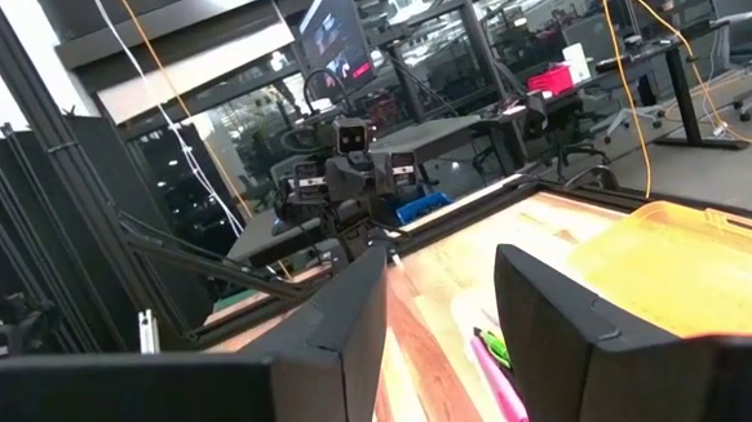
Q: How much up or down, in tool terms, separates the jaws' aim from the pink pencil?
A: 9.0 in down
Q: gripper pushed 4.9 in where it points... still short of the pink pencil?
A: yes
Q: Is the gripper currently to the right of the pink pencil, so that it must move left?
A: no
